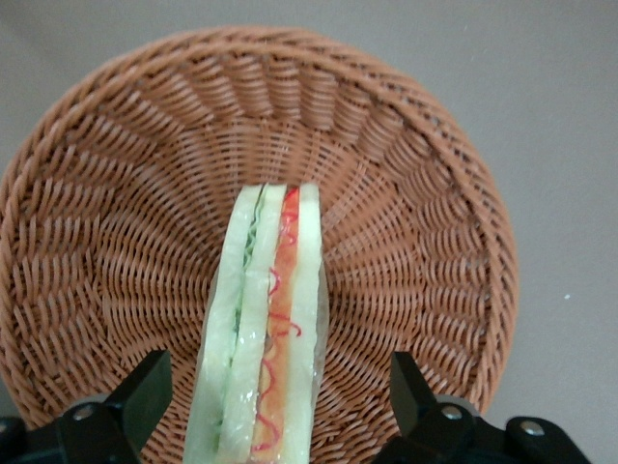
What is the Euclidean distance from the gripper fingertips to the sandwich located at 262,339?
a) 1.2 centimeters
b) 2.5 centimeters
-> a
